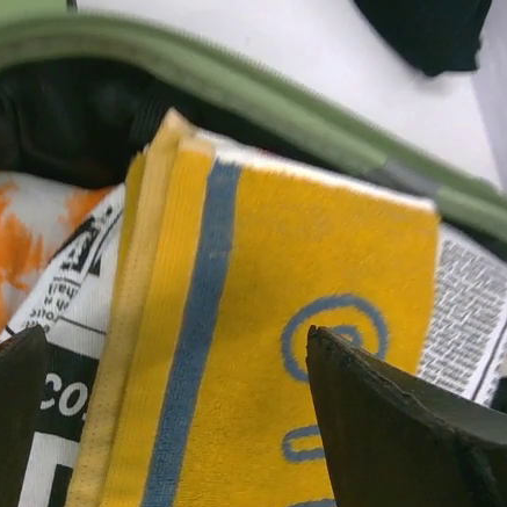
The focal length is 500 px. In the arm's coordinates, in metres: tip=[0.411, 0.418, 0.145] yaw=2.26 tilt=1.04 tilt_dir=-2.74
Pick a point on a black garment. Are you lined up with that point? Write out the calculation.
Black garment: pixel (427, 28)
Where the gripper would land if it went straight down: (145, 335)
Gap right in the image ≈ 0.226 m
Gap up in the image ≈ 0.202 m
Image right, in the arm's axes = (cos(yaw), sin(yaw)) = (cos(2.26), sin(2.26)) = (-0.636, 0.772)
Image up, in the arm's axes = (-sin(yaw), cos(yaw)) = (-0.772, -0.636)
Move = gap right · image right + gap up · image up = 0.226 · (-0.636, 0.772) + 0.202 · (-0.772, -0.636) = (-0.300, 0.046) m
Target = tip + move = (0.411, 0.418) + (-0.300, 0.046) = (0.111, 0.464) m
Length of the move = √((-0.300)² + 0.046²) = 0.304 m
Lined up (within 0.02 m)? 0.304 ≥ 0.02, so no
